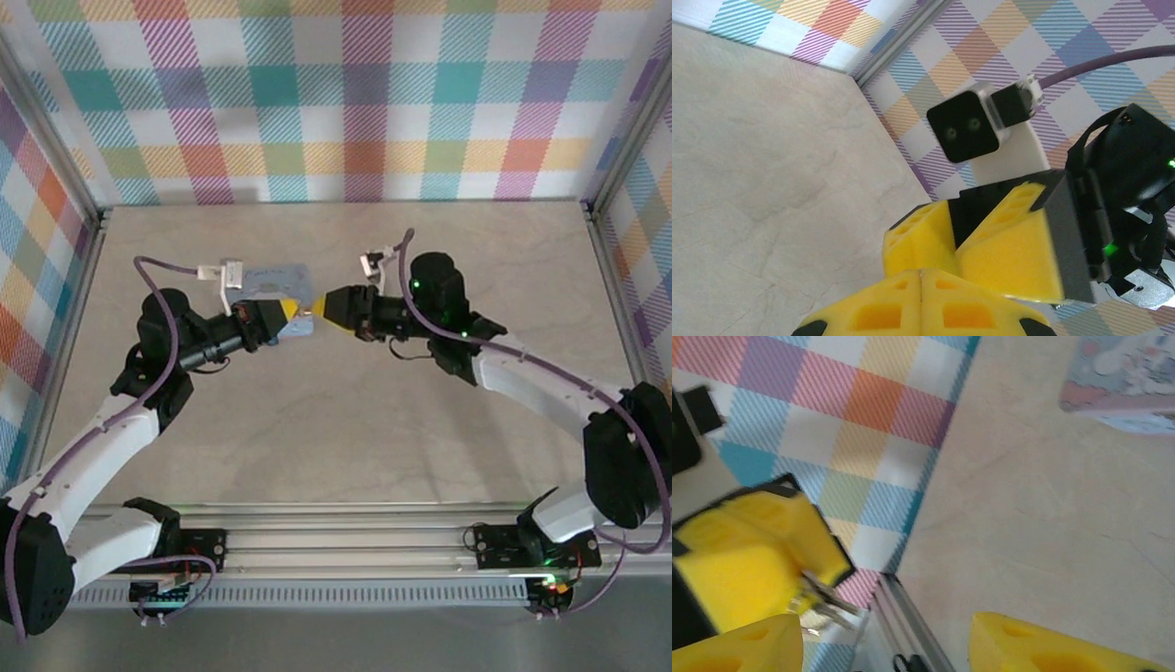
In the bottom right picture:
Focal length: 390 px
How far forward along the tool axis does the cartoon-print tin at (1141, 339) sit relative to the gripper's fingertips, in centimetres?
20 centimetres or so.

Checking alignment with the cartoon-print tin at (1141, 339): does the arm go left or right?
For the cartoon-print tin at (1141, 339), it's right.

